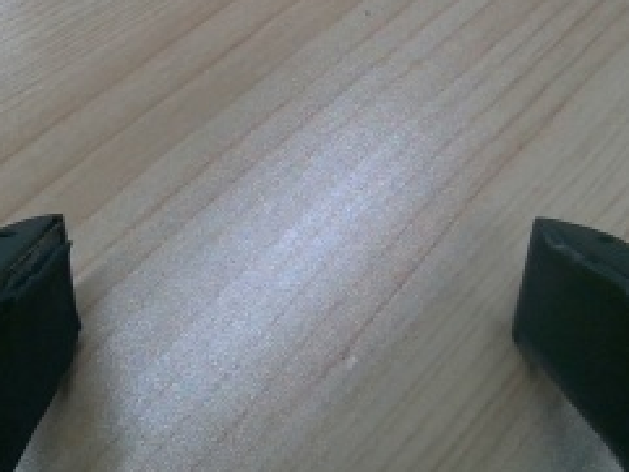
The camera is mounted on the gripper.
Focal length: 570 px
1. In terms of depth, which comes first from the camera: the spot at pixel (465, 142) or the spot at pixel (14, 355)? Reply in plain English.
For the spot at pixel (465, 142) versus the spot at pixel (14, 355), closer to the camera is the spot at pixel (14, 355).
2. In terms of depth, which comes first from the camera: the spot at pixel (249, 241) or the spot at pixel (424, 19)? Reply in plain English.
For the spot at pixel (249, 241) versus the spot at pixel (424, 19), closer to the camera is the spot at pixel (249, 241).
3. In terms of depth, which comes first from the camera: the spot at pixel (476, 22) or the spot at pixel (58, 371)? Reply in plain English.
For the spot at pixel (476, 22) versus the spot at pixel (58, 371), closer to the camera is the spot at pixel (58, 371).
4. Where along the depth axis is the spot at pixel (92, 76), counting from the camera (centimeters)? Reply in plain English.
In camera coordinates, the spot at pixel (92, 76) has a depth of 12.5 centimetres.
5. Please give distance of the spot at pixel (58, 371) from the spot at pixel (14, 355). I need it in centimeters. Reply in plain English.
Between the spot at pixel (58, 371) and the spot at pixel (14, 355), the distance is 1.6 centimetres.
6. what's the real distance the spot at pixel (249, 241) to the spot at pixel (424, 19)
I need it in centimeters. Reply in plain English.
The distance from the spot at pixel (249, 241) to the spot at pixel (424, 19) is 7.4 centimetres.
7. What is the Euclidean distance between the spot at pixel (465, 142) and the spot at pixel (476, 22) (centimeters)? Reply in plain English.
The distance of the spot at pixel (465, 142) from the spot at pixel (476, 22) is about 3.7 centimetres.
